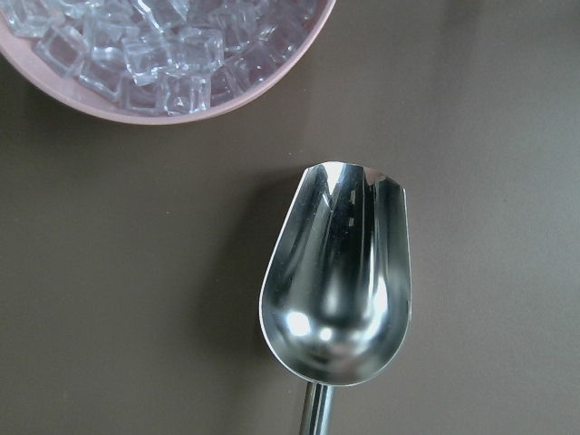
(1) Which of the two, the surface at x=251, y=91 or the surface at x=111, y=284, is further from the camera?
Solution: The surface at x=111, y=284
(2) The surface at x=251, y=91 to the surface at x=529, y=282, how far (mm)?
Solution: Approximately 247 millimetres
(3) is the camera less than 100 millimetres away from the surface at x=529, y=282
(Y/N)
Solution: N
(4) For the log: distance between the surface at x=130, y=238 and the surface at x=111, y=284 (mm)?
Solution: Approximately 37 millimetres
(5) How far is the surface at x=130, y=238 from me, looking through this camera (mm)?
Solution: Approximately 311 millimetres
